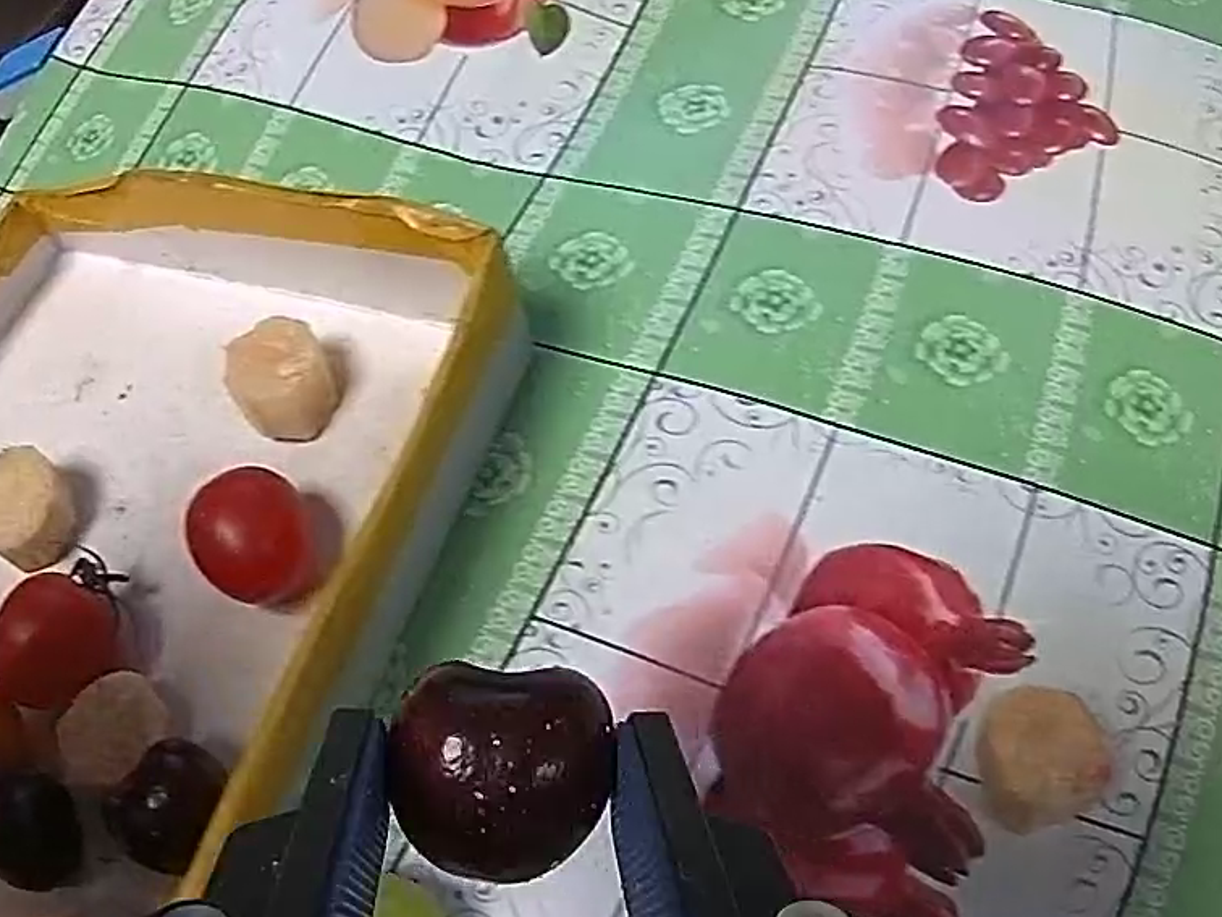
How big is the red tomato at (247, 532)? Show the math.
True size ≈ 3.1 cm
Endpoints: (234, 470), (264, 604)
Apparent size = sqrt((264 - 234)^2 + (604 - 470)^2) = 137 px
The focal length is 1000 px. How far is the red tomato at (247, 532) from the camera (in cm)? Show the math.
Depth = focal length * true size / apparent size = 1000 * 3.1 / 137 = 22.6 cm
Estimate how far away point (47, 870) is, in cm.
20.0
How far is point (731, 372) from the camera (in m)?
0.234
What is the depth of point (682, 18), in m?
0.300
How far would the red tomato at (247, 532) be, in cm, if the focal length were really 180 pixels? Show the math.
Depth = focal length * true size / apparent size = 180 * 3.1 / 137 = 4.1 cm
